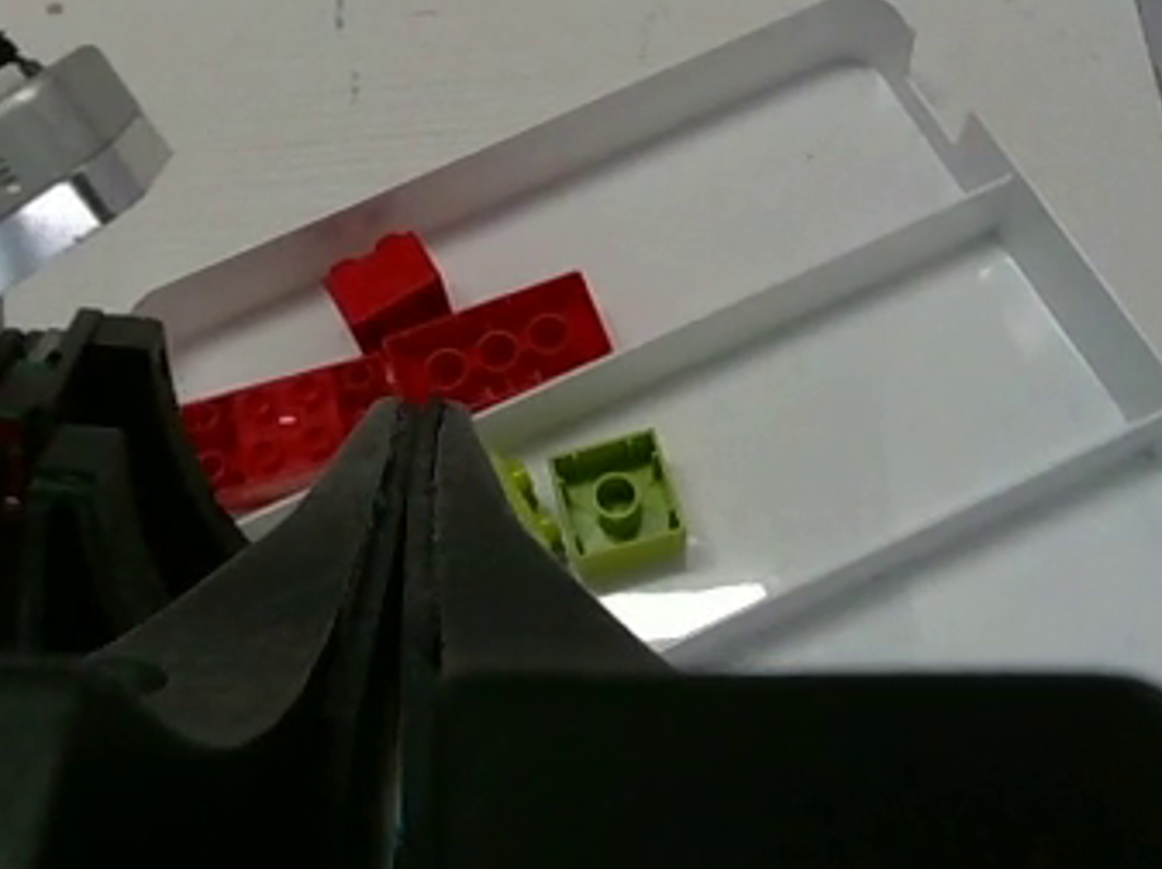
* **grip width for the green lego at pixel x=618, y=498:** 33mm.
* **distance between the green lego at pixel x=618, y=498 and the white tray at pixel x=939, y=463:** 93mm.
